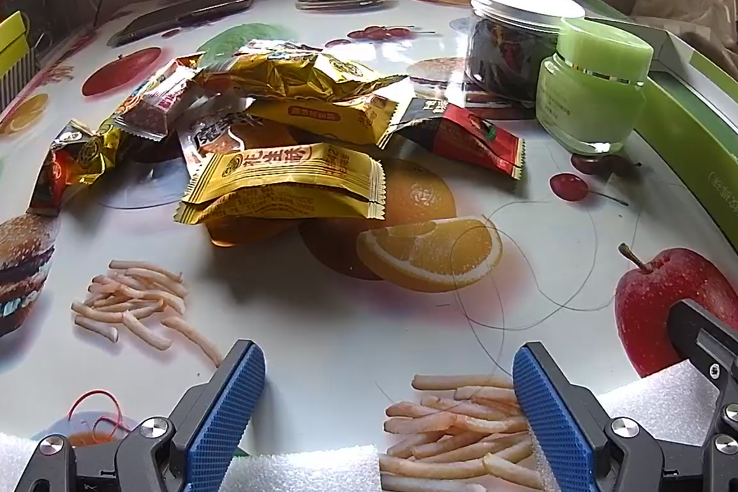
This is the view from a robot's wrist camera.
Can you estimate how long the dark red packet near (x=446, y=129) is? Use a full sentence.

The real-world length of the dark red packet near (x=446, y=129) comes to approximately 6.2 cm.

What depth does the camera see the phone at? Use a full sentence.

The picture puts the phone at a depth of 33.0 cm.

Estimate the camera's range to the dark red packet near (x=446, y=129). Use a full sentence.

The dark red packet near (x=446, y=129) sits 17.1 cm from the camera.

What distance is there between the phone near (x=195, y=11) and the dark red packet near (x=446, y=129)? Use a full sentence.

The direct distance between the phone near (x=195, y=11) and the dark red packet near (x=446, y=129) works out to 34.4 cm.

